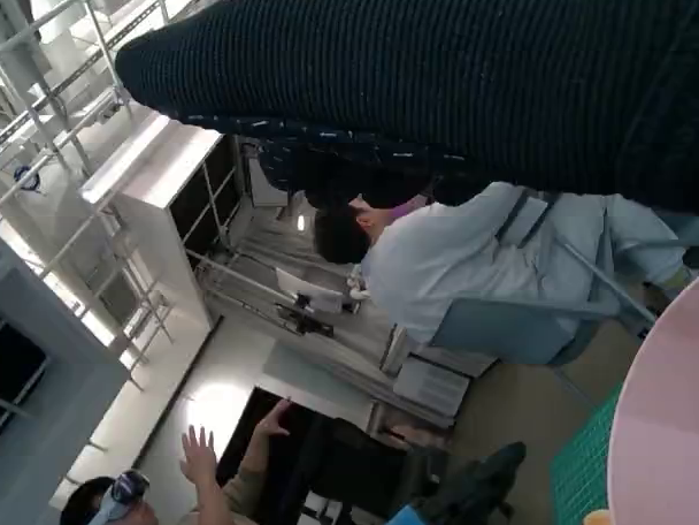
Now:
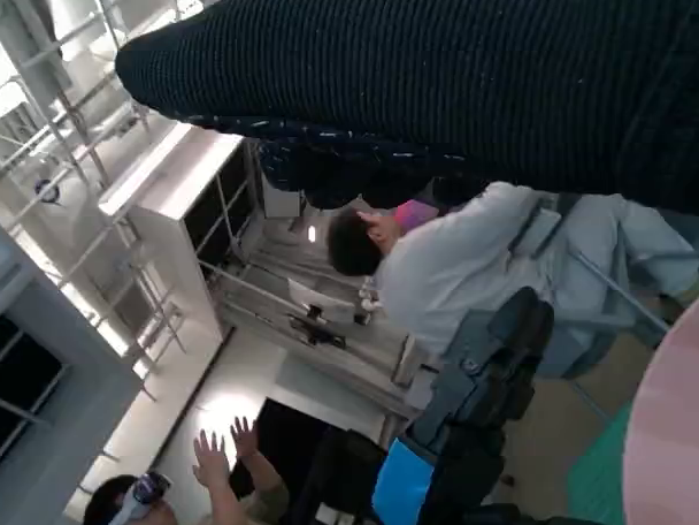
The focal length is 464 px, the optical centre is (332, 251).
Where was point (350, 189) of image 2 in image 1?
on the gripper
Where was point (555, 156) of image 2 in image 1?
on the gripper
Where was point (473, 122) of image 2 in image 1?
on the gripper
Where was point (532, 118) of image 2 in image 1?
on the gripper
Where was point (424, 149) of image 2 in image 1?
on the gripper
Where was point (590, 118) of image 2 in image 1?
on the gripper
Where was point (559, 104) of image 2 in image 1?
on the gripper
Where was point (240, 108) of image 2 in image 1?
on the gripper
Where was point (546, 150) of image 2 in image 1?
on the gripper
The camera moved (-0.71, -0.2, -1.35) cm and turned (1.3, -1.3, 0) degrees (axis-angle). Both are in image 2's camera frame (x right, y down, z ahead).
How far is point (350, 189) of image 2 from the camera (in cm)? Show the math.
In image 1: it moves with the camera, so can't triangulate
Depth: about 11.2 cm
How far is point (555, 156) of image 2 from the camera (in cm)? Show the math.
In image 1: it moves with the camera, so can't triangulate
Depth: about 6.1 cm
